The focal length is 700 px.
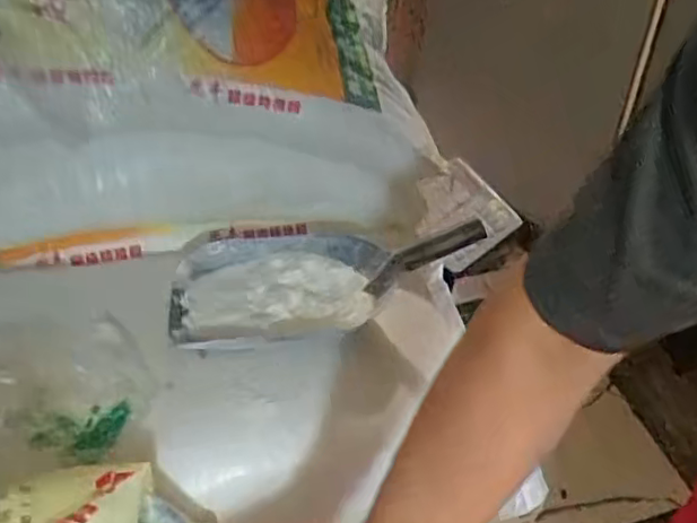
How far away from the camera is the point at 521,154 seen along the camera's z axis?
1236 mm

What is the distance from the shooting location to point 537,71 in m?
1.065

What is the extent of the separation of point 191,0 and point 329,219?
36.8 centimetres

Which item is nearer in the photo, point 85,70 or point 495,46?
point 85,70

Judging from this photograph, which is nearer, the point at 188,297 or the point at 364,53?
the point at 188,297

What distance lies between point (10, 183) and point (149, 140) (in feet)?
0.630

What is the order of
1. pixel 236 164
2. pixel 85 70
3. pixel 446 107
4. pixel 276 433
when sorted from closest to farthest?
pixel 276 433 < pixel 85 70 < pixel 236 164 < pixel 446 107

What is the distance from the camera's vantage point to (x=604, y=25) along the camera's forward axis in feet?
3.637

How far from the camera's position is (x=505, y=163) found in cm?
123.6

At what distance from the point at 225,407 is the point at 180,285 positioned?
0.193m

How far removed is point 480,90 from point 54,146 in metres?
0.581

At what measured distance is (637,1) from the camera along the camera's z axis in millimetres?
1113

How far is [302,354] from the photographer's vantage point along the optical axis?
0.746 meters

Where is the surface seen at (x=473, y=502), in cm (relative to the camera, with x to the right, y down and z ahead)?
(7.5, 14.3, 41.2)

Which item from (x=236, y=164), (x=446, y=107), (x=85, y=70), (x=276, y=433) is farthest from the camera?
(x=446, y=107)

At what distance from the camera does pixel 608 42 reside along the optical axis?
1114mm

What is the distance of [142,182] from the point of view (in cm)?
92.2

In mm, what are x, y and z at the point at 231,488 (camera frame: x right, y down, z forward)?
(-115, 224, 698)

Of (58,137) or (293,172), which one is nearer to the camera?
(58,137)

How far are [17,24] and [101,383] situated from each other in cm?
39.8

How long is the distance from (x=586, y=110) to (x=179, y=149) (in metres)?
0.731

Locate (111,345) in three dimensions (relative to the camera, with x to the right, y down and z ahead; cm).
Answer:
(-24.7, 8.7, 74.5)

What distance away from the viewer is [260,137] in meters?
0.882
